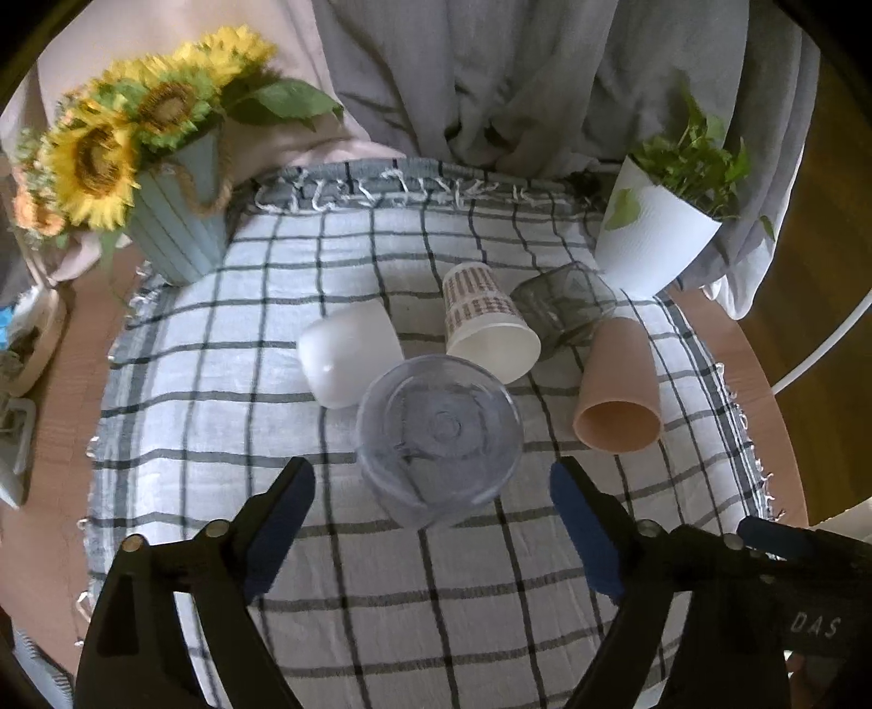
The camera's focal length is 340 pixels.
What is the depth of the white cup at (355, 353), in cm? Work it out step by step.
Physical size ≈ 6.6 cm
Opposite edges: (306, 377), (396, 335)
Apparent size = √((396 - 306)² + (377 - 335)²) = 99 px
Depth = focal length · physical size / apparent size = 340 · 6.6 / 99 = 22.7 cm
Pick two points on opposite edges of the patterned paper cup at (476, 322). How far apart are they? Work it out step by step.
Physical size ≈ 10.6 cm
Opposite edges: (445, 277), (516, 379)
Apparent size = √((516 - 445)² + (379 - 277)²) = 124 px
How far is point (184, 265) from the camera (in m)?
0.278
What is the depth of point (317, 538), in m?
0.199
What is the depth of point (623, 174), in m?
0.284
